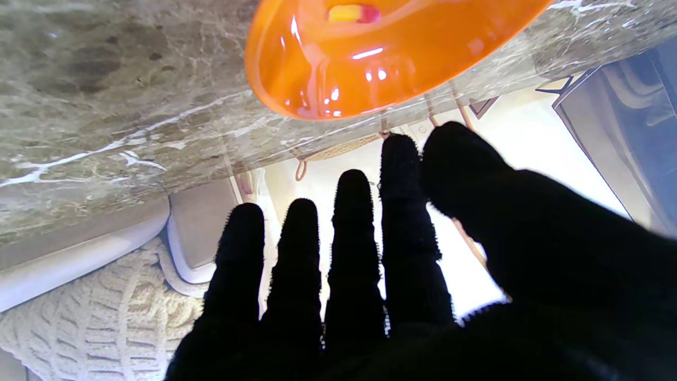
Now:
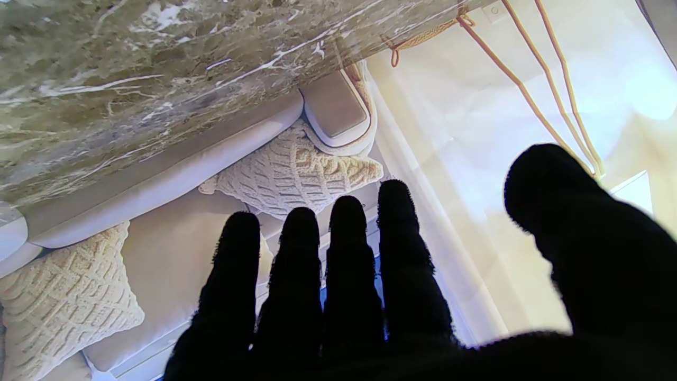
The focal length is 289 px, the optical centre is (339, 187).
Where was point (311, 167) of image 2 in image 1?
[150, 313]
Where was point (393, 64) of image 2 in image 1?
[298, 177]
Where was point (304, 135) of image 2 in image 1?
[156, 262]
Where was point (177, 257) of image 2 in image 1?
out of view
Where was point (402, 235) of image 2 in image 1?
on the gripper
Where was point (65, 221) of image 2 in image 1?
out of view
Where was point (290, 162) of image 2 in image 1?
[120, 303]
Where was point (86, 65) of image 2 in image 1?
out of view
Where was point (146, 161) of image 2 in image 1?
out of view
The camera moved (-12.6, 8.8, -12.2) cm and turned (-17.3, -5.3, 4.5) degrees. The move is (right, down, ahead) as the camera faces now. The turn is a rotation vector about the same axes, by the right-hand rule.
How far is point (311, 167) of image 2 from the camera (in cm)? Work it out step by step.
Match in image 1: (150, 313)
Lens distortion: small
With the camera's turn undone = (150, 313) rotated by (17.3, 5.3, -4.5) degrees = (205, 226)
Shift in x = 205 − 311 = -106 px
Pixels from centre = 205 − 339 = -134 px
Depth = (focal length × move right − pixels from centre × move ahead) / shift = (289 × (-12.6) − (-134) × (-12.2)) / (-106) = (-3641.4 − 1634.8) / (-106) = -5276.2 / (-106) = 49.8 cm
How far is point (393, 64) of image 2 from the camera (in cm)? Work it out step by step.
Match in image 1: (298, 177)
Lens distortion: small
With the camera's turn undone = (298, 177) rotated by (17.3, 5.3, -4.5) degrees = (319, 89)
Shift in x = 319 − 393 = -74 px
Pixels from centre = 319 − 339 = -20 px
Depth = (focal length × move right − pixels from centre × move ahead) / shift = (289 × (-12.6) − (-20) × (-12.2)) / (-74) = (-3641.4 − 244) / (-74) = -3885.4 / (-74) = 52.5 cm
